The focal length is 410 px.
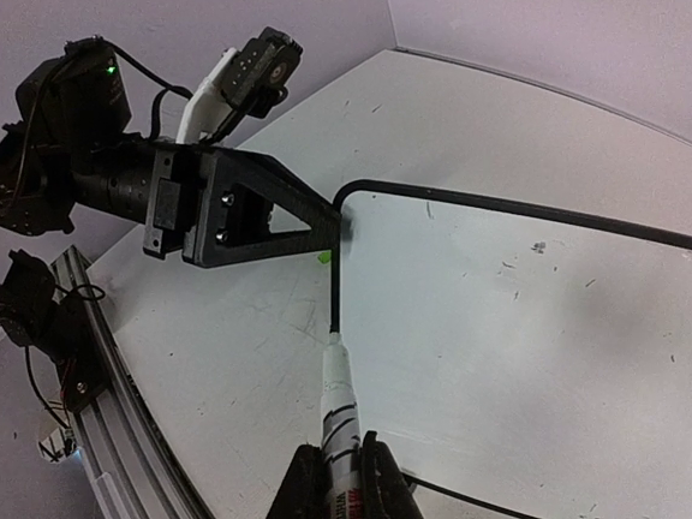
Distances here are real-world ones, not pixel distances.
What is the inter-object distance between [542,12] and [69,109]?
2.104 feet

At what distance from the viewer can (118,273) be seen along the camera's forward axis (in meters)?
0.548

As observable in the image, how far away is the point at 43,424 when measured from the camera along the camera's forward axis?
397mm

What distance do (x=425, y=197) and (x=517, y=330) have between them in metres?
0.084

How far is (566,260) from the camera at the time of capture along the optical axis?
17.7 centimetres

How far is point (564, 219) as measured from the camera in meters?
0.172

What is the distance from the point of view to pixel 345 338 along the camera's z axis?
262mm

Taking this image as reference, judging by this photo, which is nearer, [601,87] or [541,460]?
[541,460]

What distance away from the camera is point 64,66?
0.196 m

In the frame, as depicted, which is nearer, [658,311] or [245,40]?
[658,311]

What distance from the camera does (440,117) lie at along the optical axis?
582mm

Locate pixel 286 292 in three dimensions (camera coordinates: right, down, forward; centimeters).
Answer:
(-6.5, 3.6, 44.6)

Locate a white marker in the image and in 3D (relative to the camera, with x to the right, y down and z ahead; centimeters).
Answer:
(340, 415), at (-0.1, 3.9, 10.0)

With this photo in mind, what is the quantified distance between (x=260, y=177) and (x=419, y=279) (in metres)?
0.102

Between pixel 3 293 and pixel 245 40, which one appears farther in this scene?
pixel 245 40

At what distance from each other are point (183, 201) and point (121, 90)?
96 mm

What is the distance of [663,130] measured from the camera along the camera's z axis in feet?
1.569

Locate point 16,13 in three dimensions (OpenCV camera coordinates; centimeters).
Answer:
(-43.2, -32.1, 35.3)
